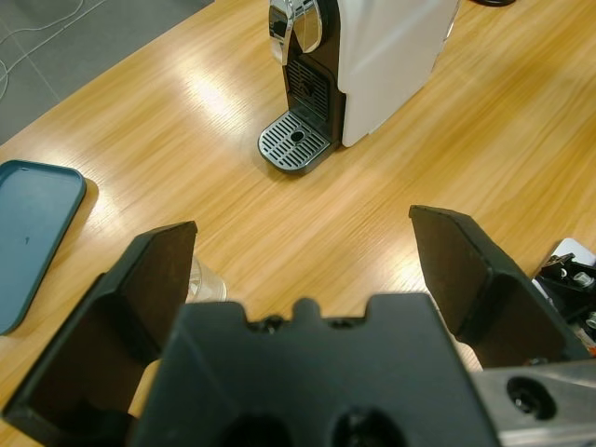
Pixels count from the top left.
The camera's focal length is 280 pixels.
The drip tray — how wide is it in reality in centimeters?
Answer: roughly 8.6 cm
